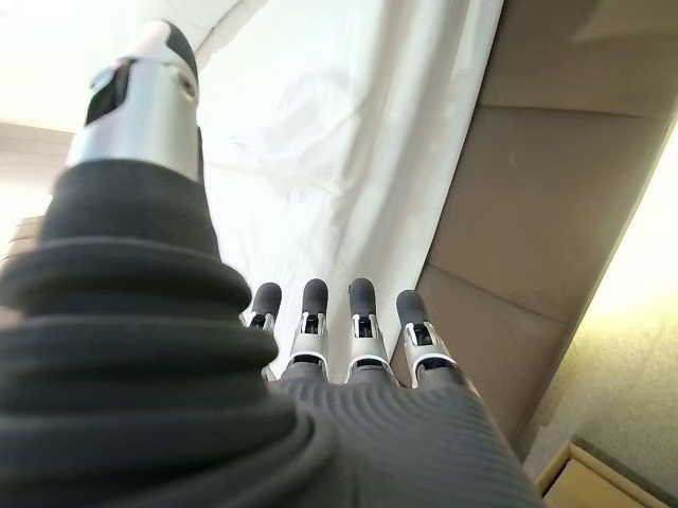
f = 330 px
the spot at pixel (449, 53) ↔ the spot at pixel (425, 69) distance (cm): 3.6
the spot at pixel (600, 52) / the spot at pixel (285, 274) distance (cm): 41.3
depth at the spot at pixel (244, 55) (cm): 53.5
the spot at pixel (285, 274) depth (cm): 45.0
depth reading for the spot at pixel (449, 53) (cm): 38.1
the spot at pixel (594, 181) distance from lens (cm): 33.8
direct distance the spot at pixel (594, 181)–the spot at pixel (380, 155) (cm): 21.2
